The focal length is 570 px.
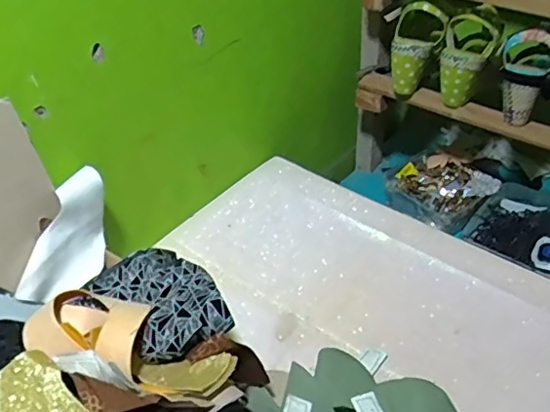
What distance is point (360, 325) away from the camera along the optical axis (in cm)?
71.1

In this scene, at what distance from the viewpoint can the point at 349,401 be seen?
616 millimetres

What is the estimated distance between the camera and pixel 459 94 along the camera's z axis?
0.849 metres

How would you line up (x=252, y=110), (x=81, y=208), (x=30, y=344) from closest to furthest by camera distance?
1. (x=30, y=344)
2. (x=81, y=208)
3. (x=252, y=110)

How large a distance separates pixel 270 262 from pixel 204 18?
1.106 feet

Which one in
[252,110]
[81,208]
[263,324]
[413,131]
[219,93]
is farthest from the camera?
[413,131]

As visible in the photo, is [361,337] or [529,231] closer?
[361,337]

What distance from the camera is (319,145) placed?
1131 mm

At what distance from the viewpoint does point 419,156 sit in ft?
3.595

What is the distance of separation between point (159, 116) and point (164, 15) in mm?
126

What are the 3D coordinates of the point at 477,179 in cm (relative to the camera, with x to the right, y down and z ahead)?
(35.1, -4.5, 97.8)

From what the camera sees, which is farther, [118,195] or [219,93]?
[219,93]

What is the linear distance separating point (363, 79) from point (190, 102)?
0.321 m

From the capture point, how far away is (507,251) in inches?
34.68

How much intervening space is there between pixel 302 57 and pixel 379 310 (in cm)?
47.8

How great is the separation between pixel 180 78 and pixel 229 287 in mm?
283

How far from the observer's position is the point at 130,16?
25.88 inches

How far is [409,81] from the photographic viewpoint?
2.905 ft

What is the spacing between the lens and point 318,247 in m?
0.814

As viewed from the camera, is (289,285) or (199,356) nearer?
(199,356)

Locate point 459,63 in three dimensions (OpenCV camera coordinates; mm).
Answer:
(265, -204, 805)

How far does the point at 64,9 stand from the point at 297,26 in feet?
1.439

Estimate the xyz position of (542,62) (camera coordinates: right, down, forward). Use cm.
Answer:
(43.4, -23.2, 90.3)
